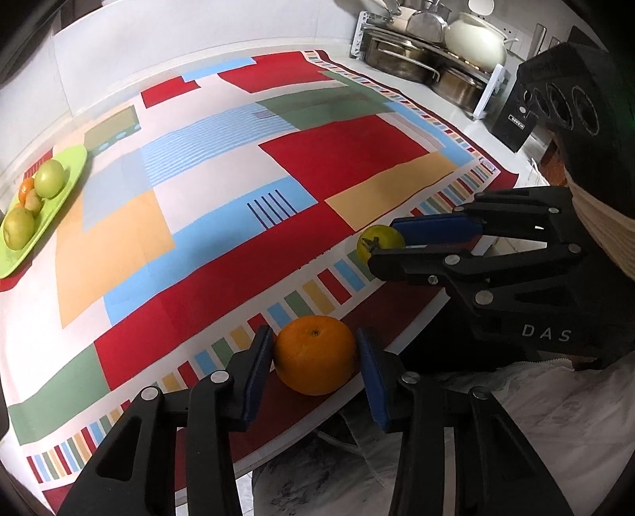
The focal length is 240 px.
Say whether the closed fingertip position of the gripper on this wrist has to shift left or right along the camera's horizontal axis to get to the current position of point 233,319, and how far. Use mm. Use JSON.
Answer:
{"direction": "left", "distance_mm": 49}

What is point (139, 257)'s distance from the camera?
0.149 m

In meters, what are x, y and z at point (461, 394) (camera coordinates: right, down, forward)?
(0.051, 0.043, 0.065)

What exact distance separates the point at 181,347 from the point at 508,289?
0.165 meters

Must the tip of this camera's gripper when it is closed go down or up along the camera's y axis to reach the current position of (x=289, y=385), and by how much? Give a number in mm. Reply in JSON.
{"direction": "down", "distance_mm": 20}

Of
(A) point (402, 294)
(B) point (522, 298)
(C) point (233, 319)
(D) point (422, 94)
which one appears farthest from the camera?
(D) point (422, 94)

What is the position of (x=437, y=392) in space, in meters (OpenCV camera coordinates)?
(0.040, 0.040, 0.065)

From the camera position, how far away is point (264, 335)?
106mm

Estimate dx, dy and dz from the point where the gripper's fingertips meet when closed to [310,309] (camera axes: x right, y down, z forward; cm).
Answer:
(-0.2, -1.1, 2.0)

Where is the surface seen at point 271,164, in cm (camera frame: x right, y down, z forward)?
(-4.0, -9.7, 20.9)

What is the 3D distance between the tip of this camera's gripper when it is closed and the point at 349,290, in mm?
43

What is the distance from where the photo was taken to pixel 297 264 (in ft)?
0.535

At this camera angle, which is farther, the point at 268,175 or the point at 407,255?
the point at 268,175

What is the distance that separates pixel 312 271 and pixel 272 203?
0.220 feet

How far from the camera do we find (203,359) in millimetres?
126

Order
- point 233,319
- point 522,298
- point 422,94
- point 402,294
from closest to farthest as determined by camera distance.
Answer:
1. point 522,298
2. point 233,319
3. point 402,294
4. point 422,94

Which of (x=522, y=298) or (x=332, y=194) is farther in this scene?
(x=332, y=194)

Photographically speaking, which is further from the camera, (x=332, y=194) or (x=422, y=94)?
(x=422, y=94)

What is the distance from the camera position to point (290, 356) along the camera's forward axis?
10.3cm

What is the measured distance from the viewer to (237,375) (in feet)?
0.260

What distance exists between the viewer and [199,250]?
0.521 ft

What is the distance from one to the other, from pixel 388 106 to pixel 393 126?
0.079m

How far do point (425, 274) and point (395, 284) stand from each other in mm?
63

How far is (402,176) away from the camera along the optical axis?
22.7 cm

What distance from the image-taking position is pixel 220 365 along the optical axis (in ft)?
0.413

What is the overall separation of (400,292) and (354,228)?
2.36 inches

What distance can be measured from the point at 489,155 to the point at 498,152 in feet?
0.208
